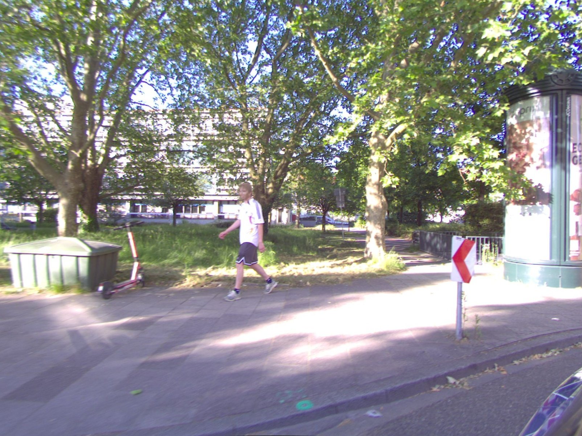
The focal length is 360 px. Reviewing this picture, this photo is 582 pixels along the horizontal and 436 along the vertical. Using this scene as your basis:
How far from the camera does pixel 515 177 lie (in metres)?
7.66

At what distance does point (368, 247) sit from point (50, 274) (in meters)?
7.87

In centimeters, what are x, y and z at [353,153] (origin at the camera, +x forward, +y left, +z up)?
(2315, -395, 395)

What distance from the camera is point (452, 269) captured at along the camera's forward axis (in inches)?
394

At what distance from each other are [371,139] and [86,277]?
816cm

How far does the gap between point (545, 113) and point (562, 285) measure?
3528 mm

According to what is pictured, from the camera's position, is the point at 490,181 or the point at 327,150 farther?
the point at 327,150

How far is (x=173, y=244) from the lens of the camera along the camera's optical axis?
34.7 ft

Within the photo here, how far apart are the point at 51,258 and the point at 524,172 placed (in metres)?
9.21

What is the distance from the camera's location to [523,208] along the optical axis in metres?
8.33

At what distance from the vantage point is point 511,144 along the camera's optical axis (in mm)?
8651

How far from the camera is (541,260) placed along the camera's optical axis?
26.0 ft

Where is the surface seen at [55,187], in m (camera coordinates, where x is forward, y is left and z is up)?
(11.19, 7.53, 0.95)

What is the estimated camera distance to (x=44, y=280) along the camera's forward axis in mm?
6145

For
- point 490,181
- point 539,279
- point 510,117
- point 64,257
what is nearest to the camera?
point 64,257

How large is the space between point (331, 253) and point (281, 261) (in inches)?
173

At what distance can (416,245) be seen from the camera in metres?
17.1

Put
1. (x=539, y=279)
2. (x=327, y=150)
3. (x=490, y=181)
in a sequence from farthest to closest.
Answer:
(x=327, y=150)
(x=539, y=279)
(x=490, y=181)

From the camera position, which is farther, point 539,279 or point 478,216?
point 478,216

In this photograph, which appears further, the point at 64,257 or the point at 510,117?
the point at 510,117

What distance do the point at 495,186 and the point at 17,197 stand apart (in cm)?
4912

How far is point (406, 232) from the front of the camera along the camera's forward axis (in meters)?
29.0

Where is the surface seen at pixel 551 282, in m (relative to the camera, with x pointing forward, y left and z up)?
(7.89, -5.46, -1.31)
